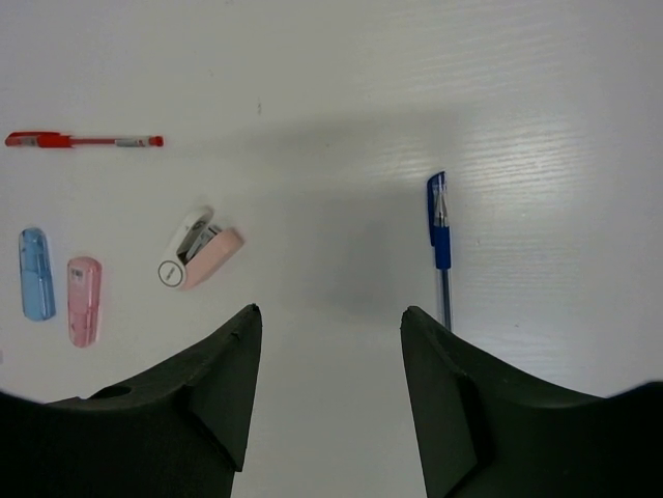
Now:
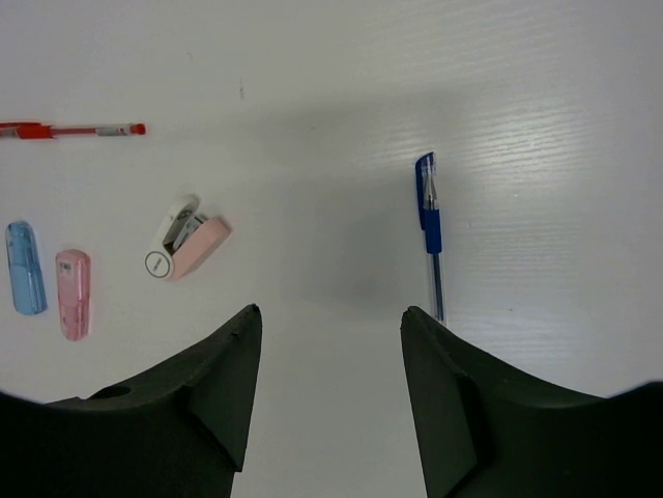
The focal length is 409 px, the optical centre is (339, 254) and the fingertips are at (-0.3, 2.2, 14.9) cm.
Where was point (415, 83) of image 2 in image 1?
[427, 104]
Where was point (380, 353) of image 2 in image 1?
[385, 364]
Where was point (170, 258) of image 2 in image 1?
[183, 268]
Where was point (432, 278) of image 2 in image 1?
[441, 293]
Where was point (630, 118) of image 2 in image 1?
[634, 143]
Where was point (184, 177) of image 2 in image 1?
[199, 189]
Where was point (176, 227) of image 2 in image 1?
[190, 238]
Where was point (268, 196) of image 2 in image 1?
[281, 209]
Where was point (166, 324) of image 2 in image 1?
[175, 332]
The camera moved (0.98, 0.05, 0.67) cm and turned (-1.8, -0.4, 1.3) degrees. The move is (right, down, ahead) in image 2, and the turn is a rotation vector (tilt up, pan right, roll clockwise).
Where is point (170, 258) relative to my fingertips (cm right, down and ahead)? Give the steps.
Same point in image 1: (183, 268)
Lens distortion: small
Corrected for the turn = (183, 268) rotated by (1.8, 0.4, -1.3) degrees = (187, 259)
Disparity in x = 187 - 170 = 17 px
Pixels from centre = 187 - 339 = -152 px
Depth = (focal length * move right - pixels from centre * move ahead) / disparity = (409 * 0.98 - (-152) * 0.67) / 17 = (400.82 - (-101.84)) / 17 = 502.66 / 17 = 29.6 cm
Right of the camera = (x - centre x) * depth / focal length = (170 - 339) * 29.6 / 409 = -12.2 cm
Down from the camera = (y - centre y) * depth / focal length = (258 - 254) * 29.6 / 409 = 0.3 cm
From the fingertips = (right, down, depth) - fingertips = (-12.2, 0.3, 29.6) - (-0.3, 2.2, 14.9) = (-11.9, -1.9, 14.7) cm
Is that point where the fingertips would close? no
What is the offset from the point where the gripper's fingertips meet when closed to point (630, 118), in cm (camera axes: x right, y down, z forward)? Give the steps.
Same point in image 1: (634, 143)
Lens distortion: small
Corrected for the turn = (634, 143) rotated by (1.8, 0.4, -1.3) degrees = (638, 122)
Disparity in x = 638 - 630 = 8 px, too small to triangulate
Depth: about 23.4 cm
Right of the camera: about 16.9 cm
Down from the camera: about -7.8 cm
From the fingertips = (right, down, depth) - fingertips = (16.9, -7.8, 23.4) - (-0.3, 2.2, 14.9) = (17.2, -10.0, 8.5) cm
Is that point where the fingertips would close? no
